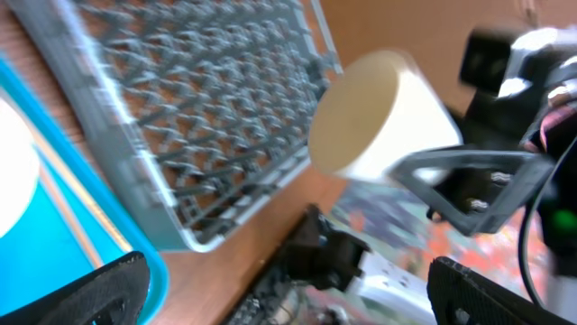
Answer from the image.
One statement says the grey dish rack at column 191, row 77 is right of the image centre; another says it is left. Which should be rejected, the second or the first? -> the first
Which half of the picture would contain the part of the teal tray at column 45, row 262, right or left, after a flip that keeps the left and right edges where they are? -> left
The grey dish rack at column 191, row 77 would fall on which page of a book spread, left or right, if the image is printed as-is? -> left
